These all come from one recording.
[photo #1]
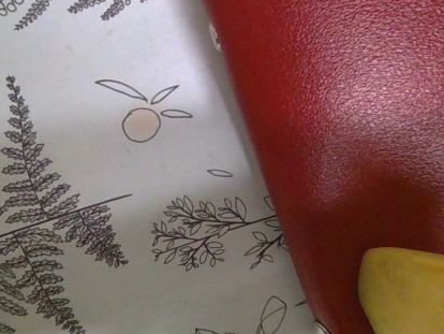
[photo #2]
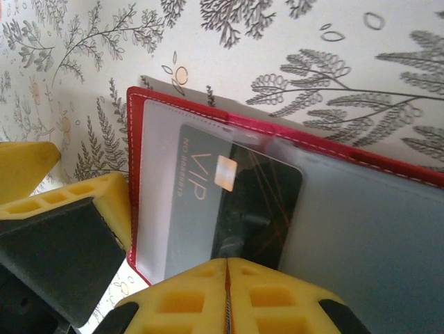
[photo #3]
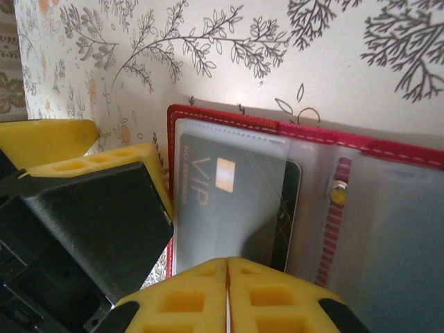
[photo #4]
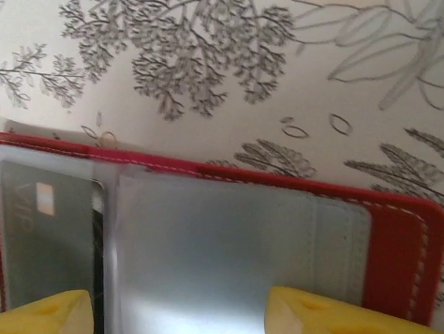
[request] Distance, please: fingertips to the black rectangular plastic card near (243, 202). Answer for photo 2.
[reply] About 2.4 cm.
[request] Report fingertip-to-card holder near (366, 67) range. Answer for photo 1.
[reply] About 5.7 cm.
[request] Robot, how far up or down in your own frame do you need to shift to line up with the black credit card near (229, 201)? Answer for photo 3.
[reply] Up: 2.0 cm.
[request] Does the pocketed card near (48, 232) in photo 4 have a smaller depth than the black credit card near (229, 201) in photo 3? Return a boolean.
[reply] False
